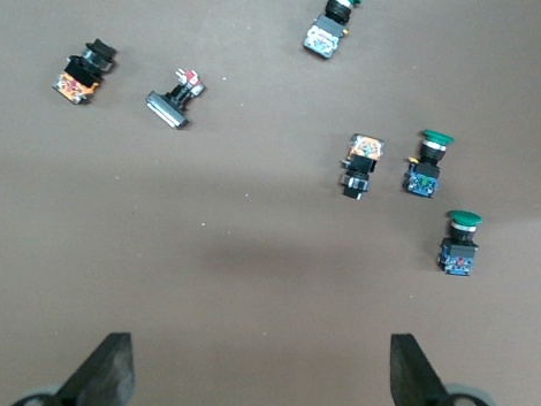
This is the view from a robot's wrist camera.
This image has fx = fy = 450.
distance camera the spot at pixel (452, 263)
~55 cm.
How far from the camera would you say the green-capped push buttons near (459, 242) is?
~55 cm.
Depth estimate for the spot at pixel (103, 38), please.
~52 cm.
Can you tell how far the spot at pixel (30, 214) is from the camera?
~57 cm.
